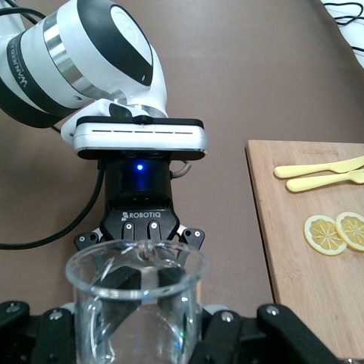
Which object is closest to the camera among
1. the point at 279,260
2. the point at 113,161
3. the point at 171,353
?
the point at 171,353

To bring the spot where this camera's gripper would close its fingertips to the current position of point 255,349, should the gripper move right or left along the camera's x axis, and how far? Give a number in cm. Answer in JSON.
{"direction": "right", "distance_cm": 4.1}

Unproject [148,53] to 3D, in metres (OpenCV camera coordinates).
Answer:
(-0.031, -0.117, 0.265)

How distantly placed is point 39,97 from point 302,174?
38.4 centimetres

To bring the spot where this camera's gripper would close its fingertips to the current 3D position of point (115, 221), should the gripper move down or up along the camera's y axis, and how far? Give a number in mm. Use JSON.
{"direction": "up", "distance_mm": 28}

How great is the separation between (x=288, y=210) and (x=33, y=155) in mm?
419

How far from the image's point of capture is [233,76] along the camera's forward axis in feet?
2.141

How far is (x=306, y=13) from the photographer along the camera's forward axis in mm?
866

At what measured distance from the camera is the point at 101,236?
0.790 feet

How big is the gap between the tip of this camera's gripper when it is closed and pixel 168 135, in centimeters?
11.7

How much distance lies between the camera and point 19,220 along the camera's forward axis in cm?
41.2

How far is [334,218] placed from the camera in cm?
42.5

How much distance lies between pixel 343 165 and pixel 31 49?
463 mm

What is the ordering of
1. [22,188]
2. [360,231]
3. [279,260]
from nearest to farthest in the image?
[279,260] → [360,231] → [22,188]

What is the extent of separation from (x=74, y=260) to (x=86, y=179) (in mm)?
347

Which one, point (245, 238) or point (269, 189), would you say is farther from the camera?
point (269, 189)

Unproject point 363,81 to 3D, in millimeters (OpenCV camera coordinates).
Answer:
(406, -225, 668)

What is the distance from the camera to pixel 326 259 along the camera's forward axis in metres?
0.388

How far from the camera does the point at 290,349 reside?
0.297 feet

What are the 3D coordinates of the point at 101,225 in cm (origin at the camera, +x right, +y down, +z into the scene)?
(-6.6, 3.6, 23.8)

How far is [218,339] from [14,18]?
1.071 feet

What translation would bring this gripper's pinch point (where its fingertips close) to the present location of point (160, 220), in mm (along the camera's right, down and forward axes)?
(-1, -28, 82)

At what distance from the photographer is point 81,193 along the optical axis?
0.447m

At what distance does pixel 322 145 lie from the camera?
0.515 metres

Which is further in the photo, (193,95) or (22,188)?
(193,95)

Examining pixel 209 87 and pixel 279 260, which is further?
pixel 209 87

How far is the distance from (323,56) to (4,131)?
2.406 ft
